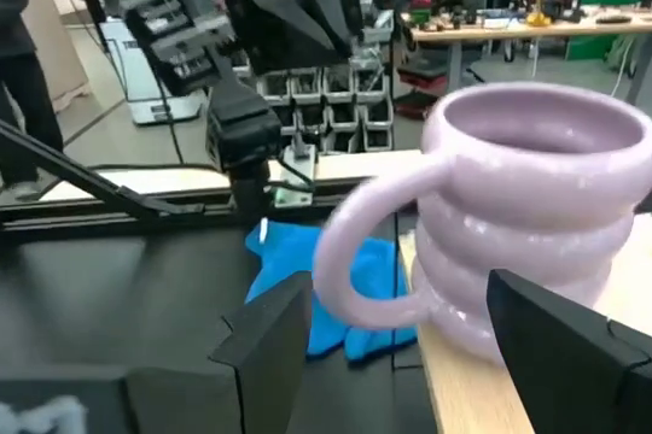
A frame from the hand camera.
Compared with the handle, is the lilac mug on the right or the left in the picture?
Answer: Right
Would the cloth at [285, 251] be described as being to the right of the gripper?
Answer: No
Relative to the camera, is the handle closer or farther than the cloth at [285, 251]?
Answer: Closer
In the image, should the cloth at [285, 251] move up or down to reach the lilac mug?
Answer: Up
